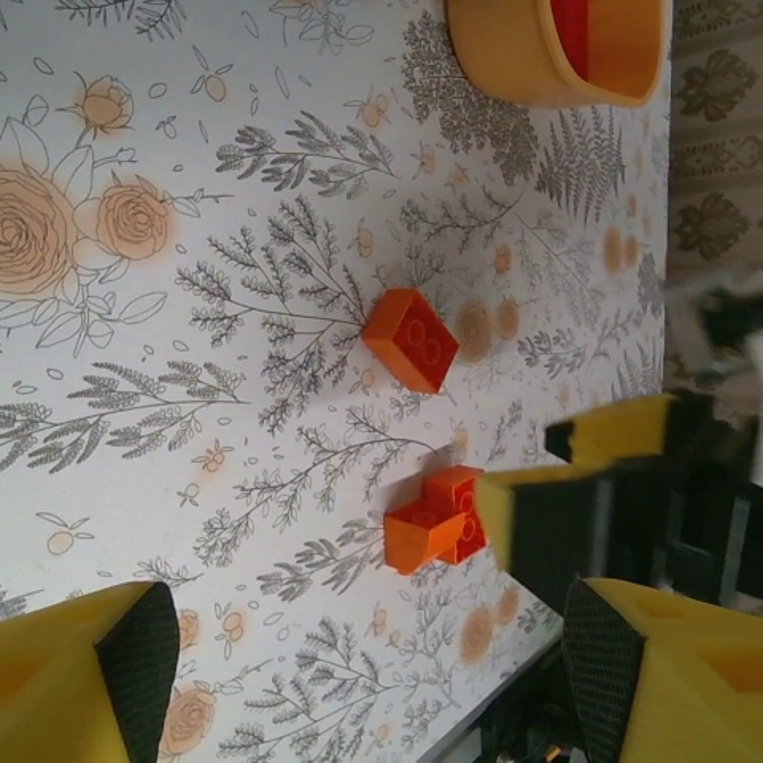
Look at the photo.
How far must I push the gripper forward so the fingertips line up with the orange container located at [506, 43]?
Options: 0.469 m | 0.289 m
0.289 m
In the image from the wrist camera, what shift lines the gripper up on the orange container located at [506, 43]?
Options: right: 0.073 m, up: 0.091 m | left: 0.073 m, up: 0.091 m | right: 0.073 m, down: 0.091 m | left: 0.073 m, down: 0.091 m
right: 0.073 m, up: 0.091 m
